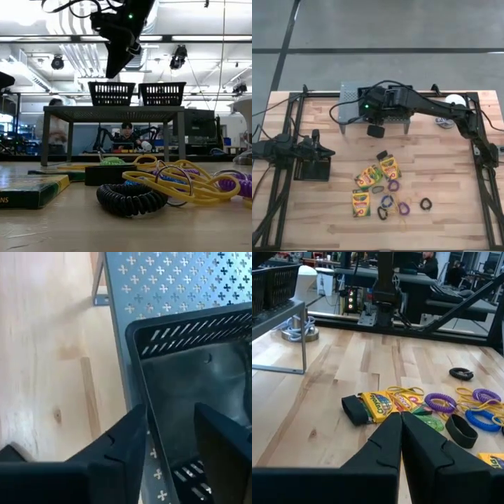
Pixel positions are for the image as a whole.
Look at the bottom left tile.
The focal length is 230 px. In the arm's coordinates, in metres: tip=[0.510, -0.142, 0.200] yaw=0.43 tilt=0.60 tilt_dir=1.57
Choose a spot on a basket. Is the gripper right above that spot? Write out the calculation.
Basket: at (239, 371)
Spot straight below the gripper: (119, 418)
Offset right in the picture ≈ 0.092 m
Offset up in the picture ≈ 0.042 m
Picture right, in the arm's axes = (cos(yaw), sin(yaw)) = (cos(0.43), sin(0.43)) = (0.909, 0.417)
Picture up, in the arm's axes = (-sin(yaw), cos(yaw)) = (-0.417, 0.909)
Move = offset right · picture right + offset up · picture up = 0.092 · (0.909, 0.417) + 0.042 · (-0.417, 0.909) = (0.066, 0.077) m
Goal = tip + move = (0.510, -0.142) + (0.066, 0.077) = (0.576, -0.065) m
Distance to move = √(0.066² + 0.077²) = 0.101 m
Lined up (within 0.02 m)? 0.101 ≥ 0.02, so no
